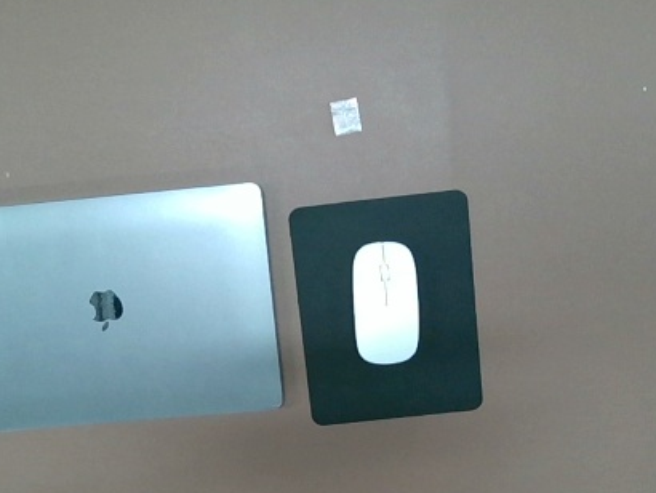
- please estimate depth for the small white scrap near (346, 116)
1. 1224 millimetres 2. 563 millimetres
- 2
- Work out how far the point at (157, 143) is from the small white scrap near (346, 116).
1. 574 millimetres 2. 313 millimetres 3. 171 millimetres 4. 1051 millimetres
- 3
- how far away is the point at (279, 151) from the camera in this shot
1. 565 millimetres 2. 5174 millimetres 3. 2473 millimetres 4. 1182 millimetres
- 1
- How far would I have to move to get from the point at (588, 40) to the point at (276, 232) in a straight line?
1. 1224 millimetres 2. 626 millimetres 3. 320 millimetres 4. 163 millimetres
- 3
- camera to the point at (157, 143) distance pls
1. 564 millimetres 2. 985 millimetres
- 1
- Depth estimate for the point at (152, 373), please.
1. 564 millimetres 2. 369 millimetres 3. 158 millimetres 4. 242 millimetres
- 1
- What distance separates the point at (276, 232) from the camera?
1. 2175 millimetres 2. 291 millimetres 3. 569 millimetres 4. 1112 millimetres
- 3
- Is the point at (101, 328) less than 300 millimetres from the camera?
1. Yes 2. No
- 2
